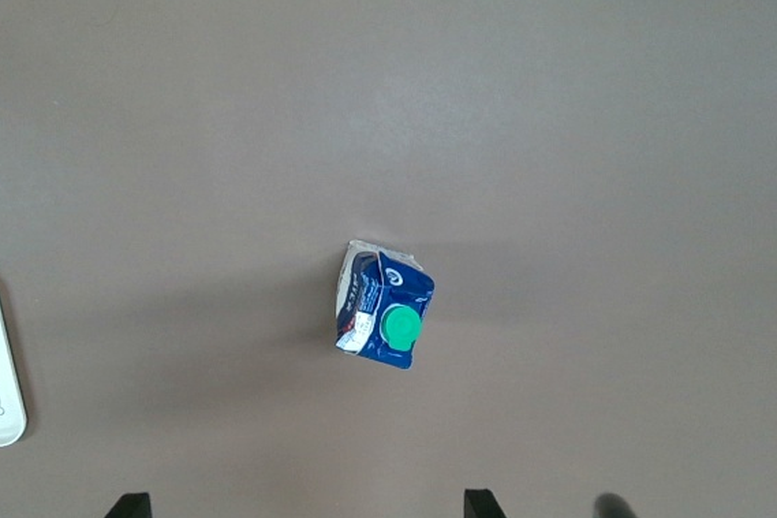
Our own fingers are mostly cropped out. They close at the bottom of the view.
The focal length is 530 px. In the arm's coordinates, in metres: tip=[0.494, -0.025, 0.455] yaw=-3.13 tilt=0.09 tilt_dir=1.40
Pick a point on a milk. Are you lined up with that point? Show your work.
Milk: at (383, 323)
Where the gripper would land: (336, 278)
Gap right in the picture ~ 0.040 m
Gap up in the picture ~ -0.005 m
Picture right, in the arm's axes = (cos(yaw), sin(yaw)) = (cos(-3.13), sin(-3.13)) = (-1.000, -0.012)
Picture up, in the arm's axes = (-sin(yaw), cos(yaw)) = (0.012, -1.000)
Move = gap right * picture right + gap up * picture up = 0.040 * (-1.000, -0.012) + (-0.005) * (0.012, -1.000) = (-0.040, 0.005) m
New position = tip + move = (0.494, -0.025) + (-0.040, 0.005) = (0.454, -0.020) m
Length of the move = sqrt((-0.040)**2 + 0.005**2) = 0.040 m
Lined up (within 0.02 m)? 0.040 >= 0.02, so no
